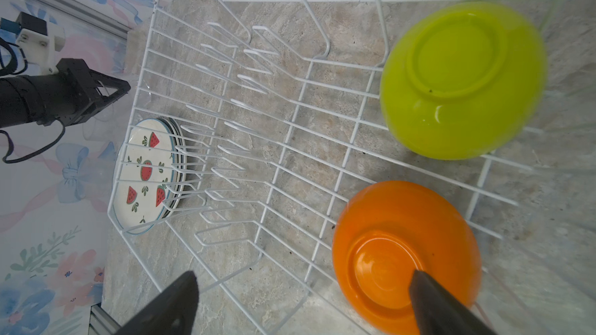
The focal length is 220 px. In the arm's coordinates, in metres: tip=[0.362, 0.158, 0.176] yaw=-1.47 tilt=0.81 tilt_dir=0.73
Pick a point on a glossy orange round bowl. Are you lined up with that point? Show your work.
Glossy orange round bowl: at (403, 256)
Where the gripper would land if lowered vertically: (361, 246)
Gap right in the picture: about 0.028 m
Gap up in the picture: about -0.004 m
Picture right, in the arm's axes = (cos(yaw), sin(yaw)) = (cos(-1.47), sin(-1.47)) = (0.101, -0.995)
Picture up, in the arm's axes = (-sin(yaw), cos(yaw)) = (0.995, 0.101)
Move = gap right * picture right + gap up * picture up = 0.028 * (0.101, -0.995) + (-0.004) * (0.995, 0.101) = (-0.001, -0.028) m
New position = tip + move = (0.362, 0.158) + (-0.001, -0.028) = (0.361, 0.130) m
Length of the move = sqrt((-0.001)^2 + (-0.028)^2) = 0.028 m
Lined up (within 0.02 m)? 0.028 >= 0.02, so no
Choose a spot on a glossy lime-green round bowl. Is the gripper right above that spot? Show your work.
Glossy lime-green round bowl: at (462, 79)
Where the gripper would land if lowered vertically: (361, 246)
Gap right in the picture: about 0.070 m
Gap up in the picture: about 0.098 m
Picture right, in the arm's axes = (cos(yaw), sin(yaw)) = (cos(-1.47), sin(-1.47)) = (0.101, -0.995)
Picture up, in the arm's axes = (-sin(yaw), cos(yaw)) = (0.995, 0.101)
Move = gap right * picture right + gap up * picture up = 0.070 * (0.101, -0.995) + 0.098 * (0.995, 0.101) = (0.105, -0.060) m
New position = tip + move = (0.362, 0.158) + (0.105, -0.060) = (0.467, 0.098) m
Length of the move = sqrt(0.105^2 + (-0.060)^2) = 0.121 m
Lined up (within 0.02 m)? 0.121 >= 0.02, so no
